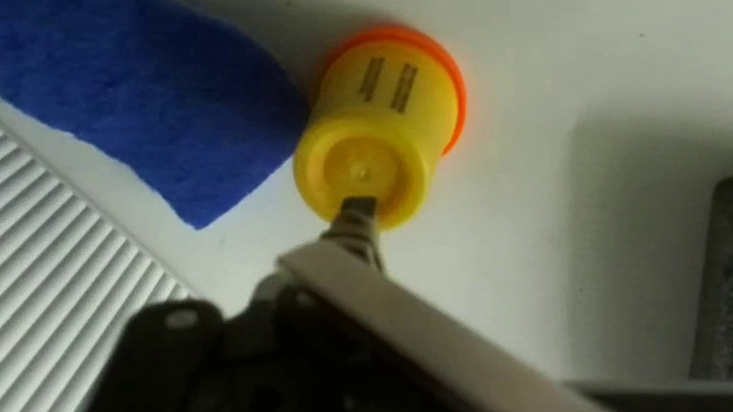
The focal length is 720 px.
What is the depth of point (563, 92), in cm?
23.7
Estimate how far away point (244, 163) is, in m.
0.243
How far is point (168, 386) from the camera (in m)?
0.087
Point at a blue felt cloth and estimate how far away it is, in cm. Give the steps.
Position in the image: (133, 72)
Endpoints: (64, 130), (167, 0)
Size in the image = √((167 − 64)² + (130 − 0)²) = 166 px
True size ≈ 5.5 cm
Distance from the camera = focal length × true size / size in the image = 720 × 5.5 / 166 = 23.9 cm
